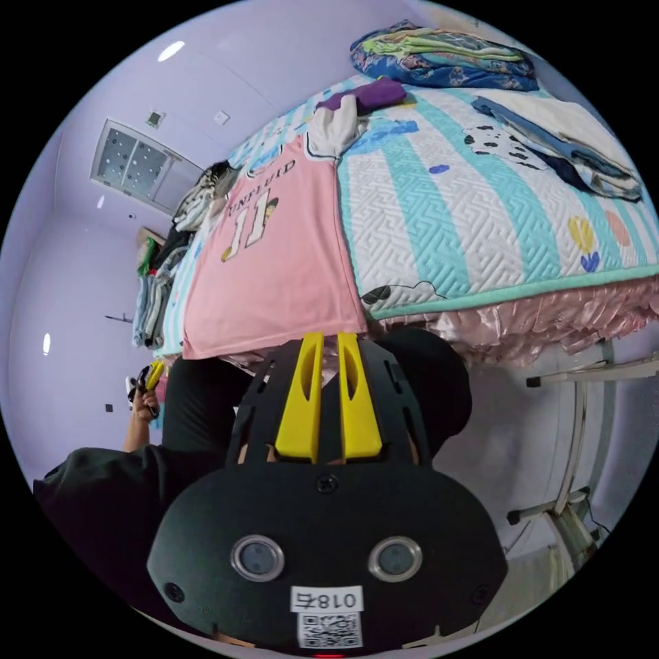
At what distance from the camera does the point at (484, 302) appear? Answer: Approx. 6.5 inches.
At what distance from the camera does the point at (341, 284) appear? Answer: Approx. 9.0 inches.
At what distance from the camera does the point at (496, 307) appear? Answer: Approx. 6.7 inches.
